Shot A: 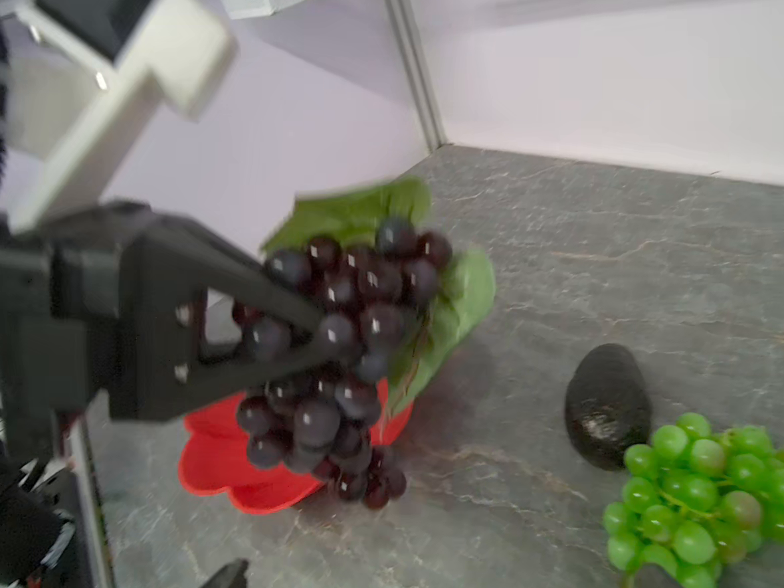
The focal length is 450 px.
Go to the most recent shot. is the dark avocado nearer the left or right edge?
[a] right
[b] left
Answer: [a]
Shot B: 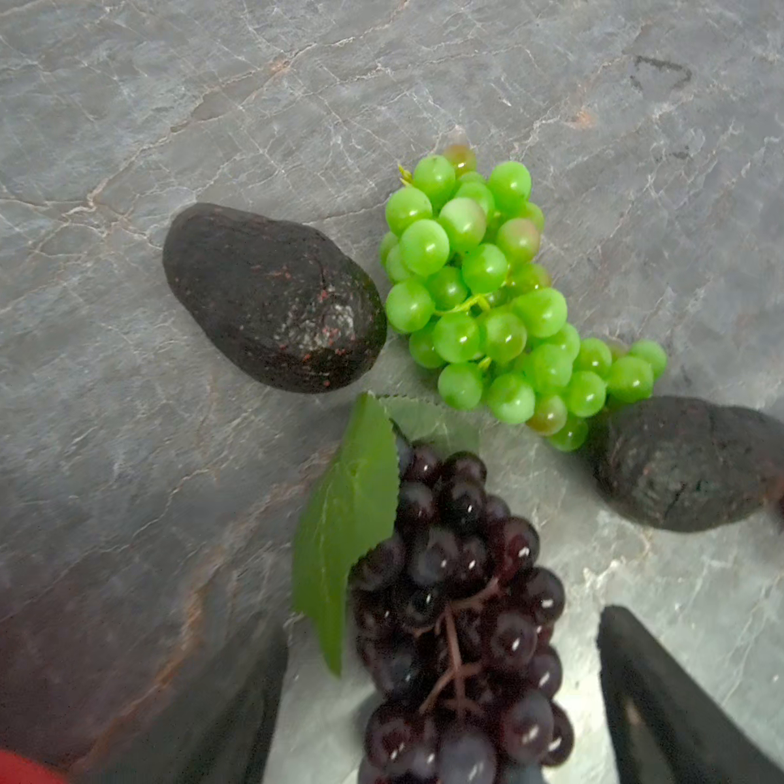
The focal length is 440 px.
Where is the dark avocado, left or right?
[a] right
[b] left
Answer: [b]
